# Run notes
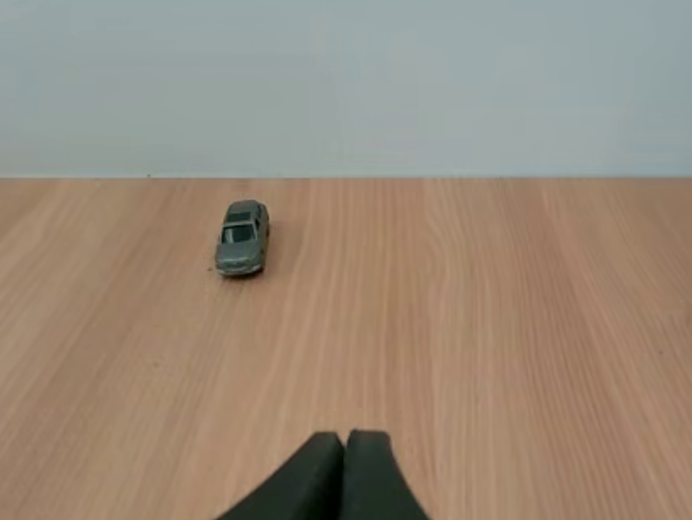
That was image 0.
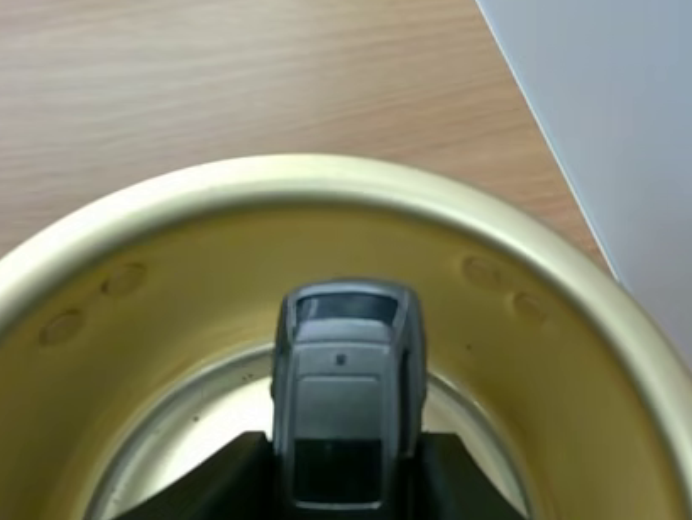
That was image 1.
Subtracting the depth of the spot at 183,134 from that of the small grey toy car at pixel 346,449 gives -0.129 m.
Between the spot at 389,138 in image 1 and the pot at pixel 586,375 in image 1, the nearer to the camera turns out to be the pot at pixel 586,375 in image 1.
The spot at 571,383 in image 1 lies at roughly 0.146 m from the camera.
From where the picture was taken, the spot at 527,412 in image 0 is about 0.287 m away.
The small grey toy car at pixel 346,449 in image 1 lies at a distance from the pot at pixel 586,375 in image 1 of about 0.063 m.
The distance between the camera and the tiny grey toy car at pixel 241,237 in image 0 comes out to 0.391 m.
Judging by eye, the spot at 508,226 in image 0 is 0.423 m from the camera.
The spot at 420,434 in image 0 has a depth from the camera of 0.281 m.
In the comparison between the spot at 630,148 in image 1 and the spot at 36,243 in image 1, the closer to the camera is the spot at 36,243 in image 1.
